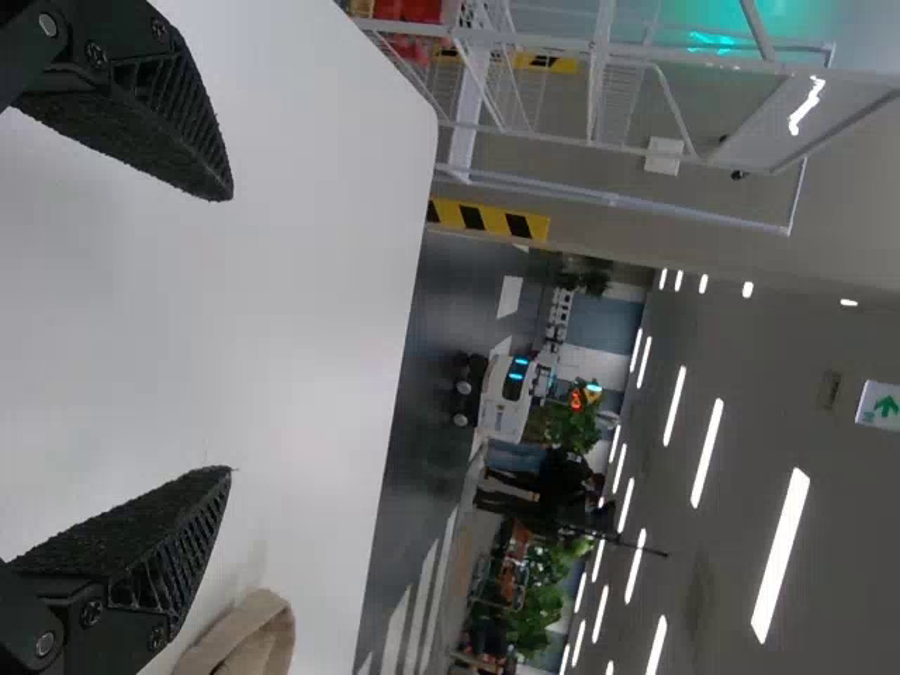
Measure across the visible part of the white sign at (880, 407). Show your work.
True span ≈ 21.0 cm
Endpoints: (877, 426), (885, 385)
Span in the image = sqrt((885 - 877)^2 + (426 - 385)^2) = 42 px
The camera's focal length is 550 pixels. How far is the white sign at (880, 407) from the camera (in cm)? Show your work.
Depth = focal length * true span / span in the image = 550 * 21.0 / 42 = 275.0 cm
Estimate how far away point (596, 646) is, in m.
8.103
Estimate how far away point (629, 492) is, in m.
8.854
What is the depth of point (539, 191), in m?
2.036
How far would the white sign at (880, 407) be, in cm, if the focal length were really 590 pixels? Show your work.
Depth = focal length * true span / span in the image = 590 * 21.0 / 42 = 295.0 cm
